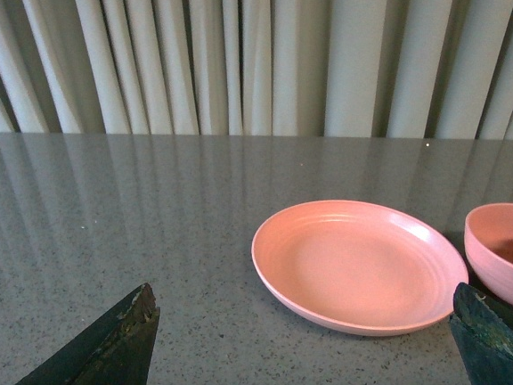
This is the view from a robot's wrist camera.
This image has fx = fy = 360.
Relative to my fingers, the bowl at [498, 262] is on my right.
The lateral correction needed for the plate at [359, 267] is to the right.
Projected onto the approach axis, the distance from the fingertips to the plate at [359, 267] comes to 19.8 cm.
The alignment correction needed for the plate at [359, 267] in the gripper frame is 8.3 cm right and 15.1 cm down.
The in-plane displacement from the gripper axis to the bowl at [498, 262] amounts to 17.2 cm right and 10.1 cm down.
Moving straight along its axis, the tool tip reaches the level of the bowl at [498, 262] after 14.1 cm.
